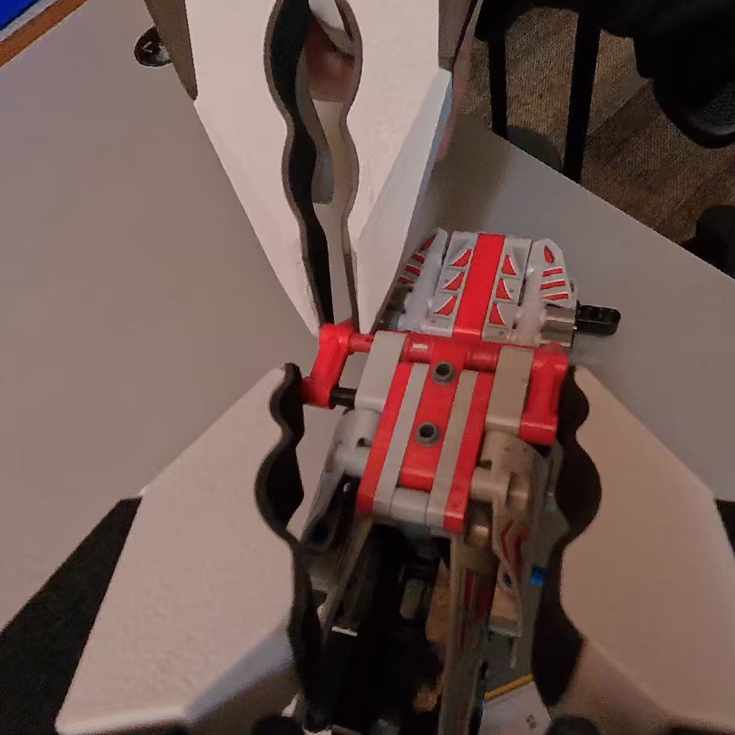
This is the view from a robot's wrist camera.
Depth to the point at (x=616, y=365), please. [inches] 8 in.
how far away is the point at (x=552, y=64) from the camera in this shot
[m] 1.30 m.
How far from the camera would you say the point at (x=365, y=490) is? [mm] 122 mm.
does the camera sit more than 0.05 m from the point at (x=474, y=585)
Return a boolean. True
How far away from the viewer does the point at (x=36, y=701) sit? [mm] 63 mm.
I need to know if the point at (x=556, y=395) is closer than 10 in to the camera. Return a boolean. True
